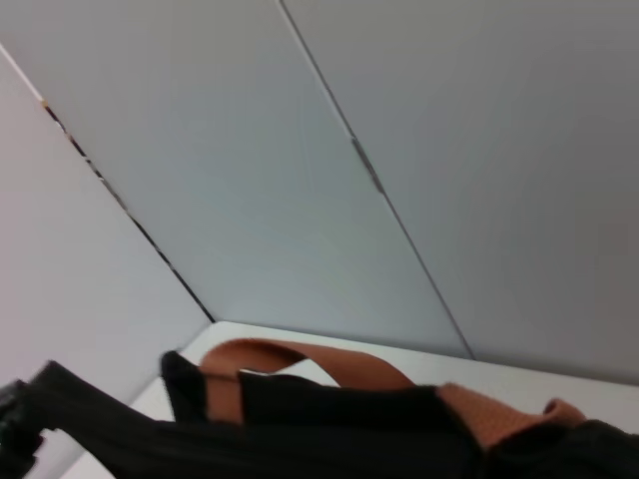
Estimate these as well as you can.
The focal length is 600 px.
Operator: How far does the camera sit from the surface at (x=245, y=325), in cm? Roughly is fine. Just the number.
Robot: 75
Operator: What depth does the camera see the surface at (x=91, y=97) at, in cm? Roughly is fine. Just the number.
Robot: 62
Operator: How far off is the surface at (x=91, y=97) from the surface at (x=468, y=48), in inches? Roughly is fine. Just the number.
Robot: 17
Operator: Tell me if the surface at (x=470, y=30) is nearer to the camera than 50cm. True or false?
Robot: true
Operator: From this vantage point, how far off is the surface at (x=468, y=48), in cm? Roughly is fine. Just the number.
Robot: 31
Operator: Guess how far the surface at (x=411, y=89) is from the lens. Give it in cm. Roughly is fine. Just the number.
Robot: 35
